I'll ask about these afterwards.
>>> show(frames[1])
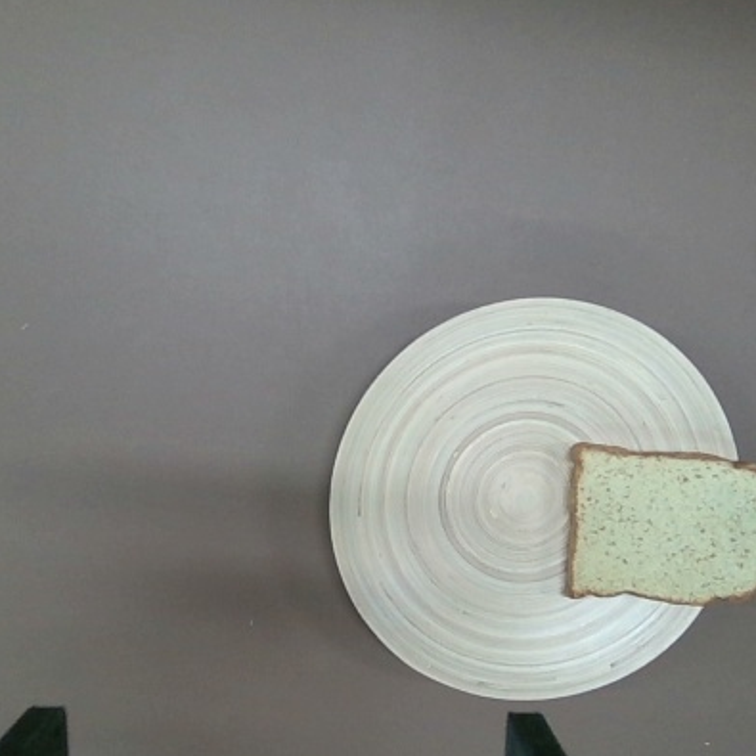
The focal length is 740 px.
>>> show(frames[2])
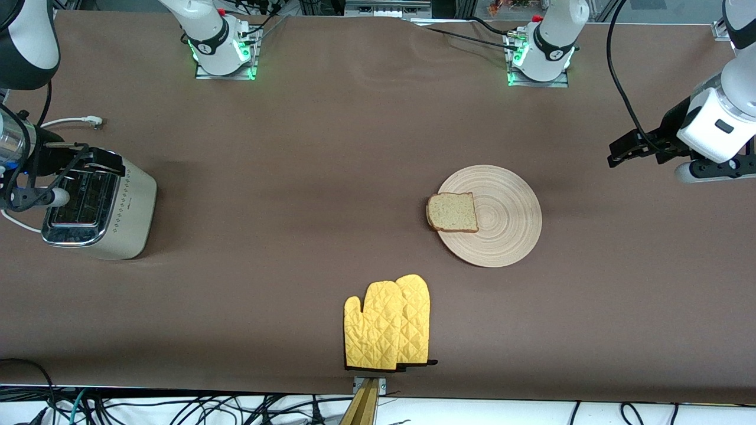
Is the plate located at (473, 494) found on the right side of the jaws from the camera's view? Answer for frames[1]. Yes.
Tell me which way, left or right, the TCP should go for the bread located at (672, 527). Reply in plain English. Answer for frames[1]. I'd say right.
